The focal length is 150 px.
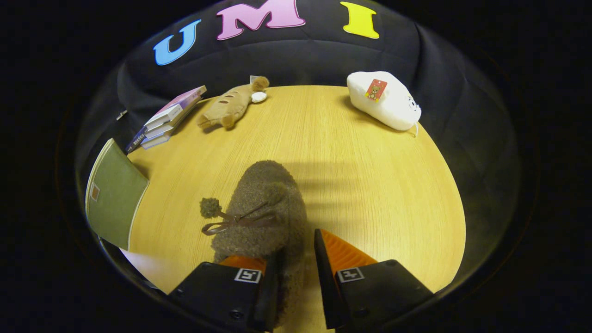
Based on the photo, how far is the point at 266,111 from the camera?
1.209ft

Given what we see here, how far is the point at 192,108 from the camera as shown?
42.0cm

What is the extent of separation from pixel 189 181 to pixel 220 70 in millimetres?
589

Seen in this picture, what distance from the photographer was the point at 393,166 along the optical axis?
219 millimetres

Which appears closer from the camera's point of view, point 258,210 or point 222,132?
point 258,210

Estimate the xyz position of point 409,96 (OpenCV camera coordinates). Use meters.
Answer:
(0.218, -0.173, 0.206)

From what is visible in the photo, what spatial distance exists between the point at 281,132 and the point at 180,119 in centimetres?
38.1

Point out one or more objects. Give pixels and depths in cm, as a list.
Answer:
- wooden table (370, 194): 19.2 cm
- tan plush toy (233, 106): 31.4 cm
- white plush (383, 99): 22.0 cm
- fuzzy brown shoe (266, 207): 13.4 cm

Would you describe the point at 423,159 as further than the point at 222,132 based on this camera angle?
No

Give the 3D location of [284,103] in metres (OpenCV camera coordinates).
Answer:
(-0.043, -0.224, 0.390)

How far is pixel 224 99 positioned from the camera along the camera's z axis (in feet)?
1.028

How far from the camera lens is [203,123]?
0.979ft

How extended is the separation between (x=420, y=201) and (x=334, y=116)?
27.4 centimetres

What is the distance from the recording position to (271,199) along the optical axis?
140 mm

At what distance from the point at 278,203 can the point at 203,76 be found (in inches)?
30.05

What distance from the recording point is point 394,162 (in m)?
0.225

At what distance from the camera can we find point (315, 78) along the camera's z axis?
1.695ft

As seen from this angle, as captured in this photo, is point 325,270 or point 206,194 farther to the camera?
point 206,194
